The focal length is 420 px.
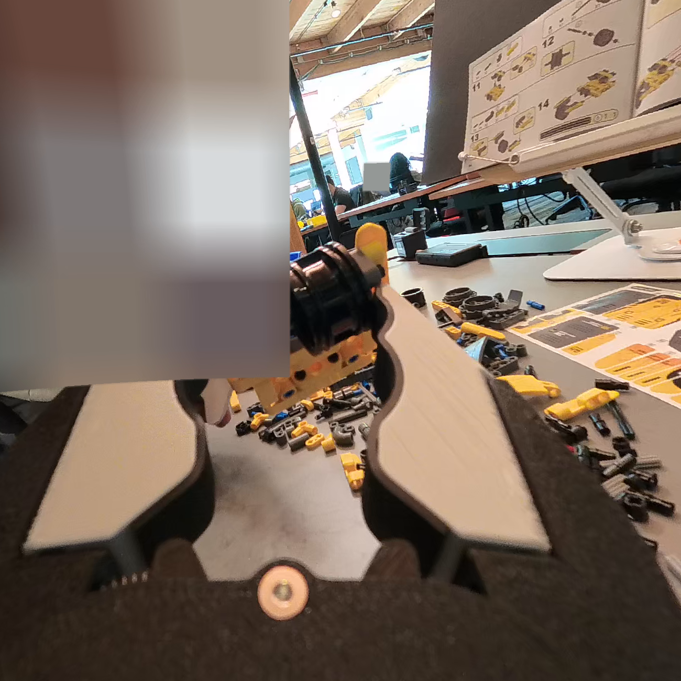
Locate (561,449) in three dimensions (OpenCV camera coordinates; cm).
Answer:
(3.9, 1.9, 8.2)

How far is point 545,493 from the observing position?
7.4 centimetres

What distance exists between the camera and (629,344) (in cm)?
32.9

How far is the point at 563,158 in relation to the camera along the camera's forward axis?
16.67 inches

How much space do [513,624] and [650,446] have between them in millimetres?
221

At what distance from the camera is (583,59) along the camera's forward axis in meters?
0.398

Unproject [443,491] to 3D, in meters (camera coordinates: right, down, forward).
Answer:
(0.016, 0.024, 0.072)

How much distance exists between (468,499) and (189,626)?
45 millimetres

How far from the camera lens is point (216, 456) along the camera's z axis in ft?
1.123

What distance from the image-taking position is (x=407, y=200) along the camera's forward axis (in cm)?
284.9

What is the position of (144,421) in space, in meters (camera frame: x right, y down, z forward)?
(-0.039, 0.016, 0.078)

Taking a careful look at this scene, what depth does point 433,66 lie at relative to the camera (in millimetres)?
576

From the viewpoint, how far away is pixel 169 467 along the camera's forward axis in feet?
0.229

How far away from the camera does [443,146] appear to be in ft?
1.851
